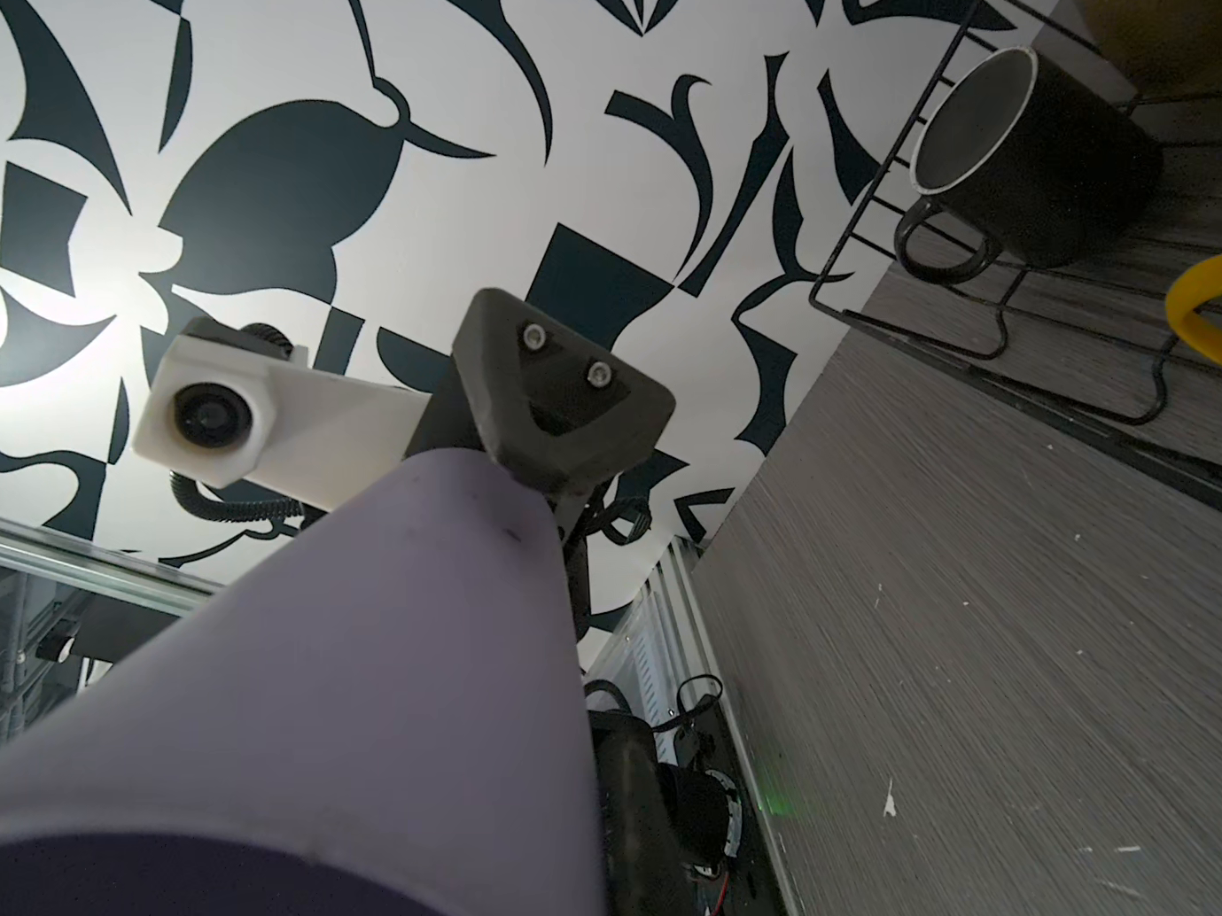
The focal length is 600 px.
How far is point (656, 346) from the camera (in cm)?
60.8
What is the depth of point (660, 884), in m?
0.066
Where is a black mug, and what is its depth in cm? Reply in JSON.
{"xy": [1033, 161], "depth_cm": 29.6}
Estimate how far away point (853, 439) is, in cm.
50.4
